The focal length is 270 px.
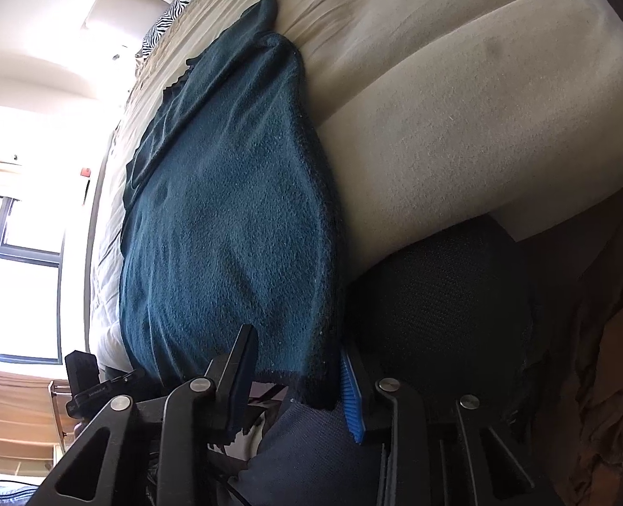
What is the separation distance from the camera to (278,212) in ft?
0.588

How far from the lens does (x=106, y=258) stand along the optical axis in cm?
55.7

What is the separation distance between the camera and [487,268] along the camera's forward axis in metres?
0.115

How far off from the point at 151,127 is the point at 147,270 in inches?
13.62

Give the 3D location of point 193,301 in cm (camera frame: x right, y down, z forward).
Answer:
(-11.4, 4.7, 24.5)

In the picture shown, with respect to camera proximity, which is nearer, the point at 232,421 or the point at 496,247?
the point at 232,421

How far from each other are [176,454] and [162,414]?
0.022 metres

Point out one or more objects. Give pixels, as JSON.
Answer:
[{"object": "bright window", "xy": [1, 287]}, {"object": "black mesh chair", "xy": [448, 296]}]

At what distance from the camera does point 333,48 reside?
19.6 cm

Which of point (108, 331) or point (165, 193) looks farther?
point (108, 331)

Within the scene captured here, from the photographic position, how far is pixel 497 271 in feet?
0.370

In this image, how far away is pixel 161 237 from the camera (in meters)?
0.325

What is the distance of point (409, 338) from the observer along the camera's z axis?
0.129m

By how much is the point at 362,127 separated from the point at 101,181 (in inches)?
79.54

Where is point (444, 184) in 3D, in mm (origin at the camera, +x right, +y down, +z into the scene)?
(64, -33, 118)

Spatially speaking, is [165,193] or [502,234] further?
[165,193]

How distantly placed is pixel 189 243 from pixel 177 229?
42 mm

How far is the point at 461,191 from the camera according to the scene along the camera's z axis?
0.113 m
